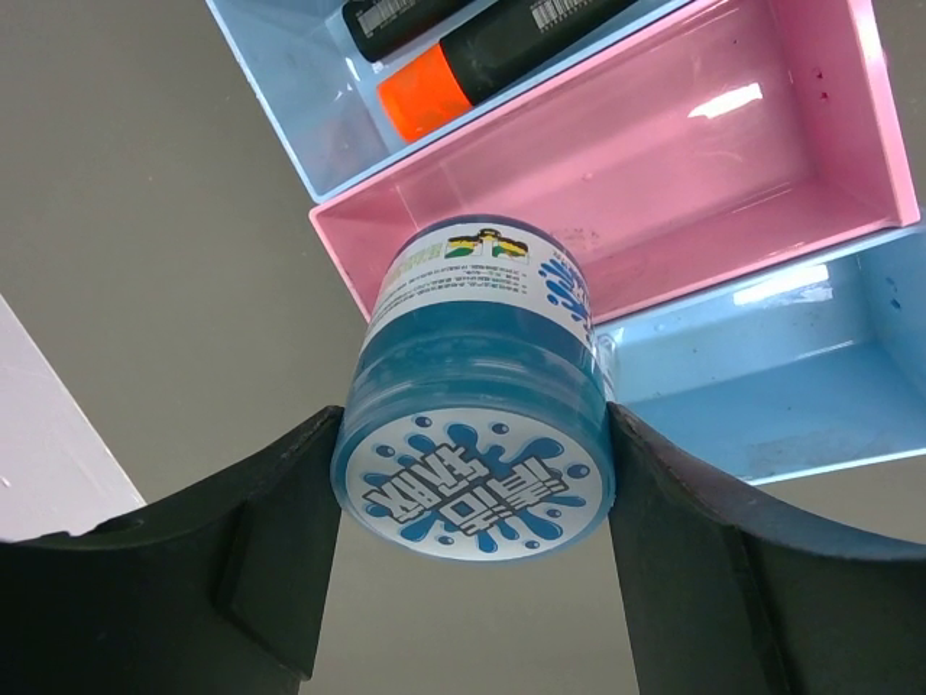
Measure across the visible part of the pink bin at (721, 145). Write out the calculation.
Real size ≈ 16.7 cm
Edges: (334, 261), (888, 84)
Size in pixels = √((888 - 334)² + (261 - 84)²) = 582 px
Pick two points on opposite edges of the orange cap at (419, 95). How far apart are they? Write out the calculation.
Real size ≈ 3.0 cm
Edges: (387, 113), (453, 77)
Size in pixels = √((453 - 387)² + (113 - 77)²) = 75 px
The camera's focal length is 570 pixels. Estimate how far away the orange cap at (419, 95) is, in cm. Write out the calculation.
Depth = focal length · real size / size in pixels = 570 · 3.0 / 75 = 22.8 cm
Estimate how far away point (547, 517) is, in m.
0.124
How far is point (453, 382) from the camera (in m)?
0.107
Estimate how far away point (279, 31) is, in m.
0.202
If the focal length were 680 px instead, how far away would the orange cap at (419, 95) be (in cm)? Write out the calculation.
Depth = focal length · real size / size in pixels = 680 · 3.0 / 75 = 27.2 cm
